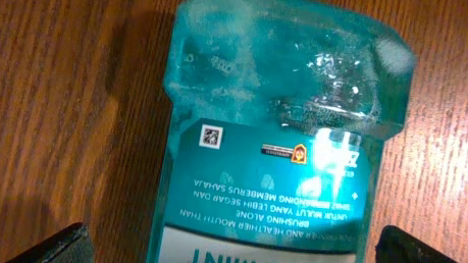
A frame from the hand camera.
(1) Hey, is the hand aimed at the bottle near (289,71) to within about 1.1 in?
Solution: Nope.
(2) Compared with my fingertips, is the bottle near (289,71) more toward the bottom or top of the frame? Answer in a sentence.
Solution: The bottle near (289,71) is nearer the top of the frame than the fingertips.
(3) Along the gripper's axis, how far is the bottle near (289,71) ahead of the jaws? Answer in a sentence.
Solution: In the pointing direction, the distance still to close between the jaws and the bottle near (289,71) is 1.7 cm.
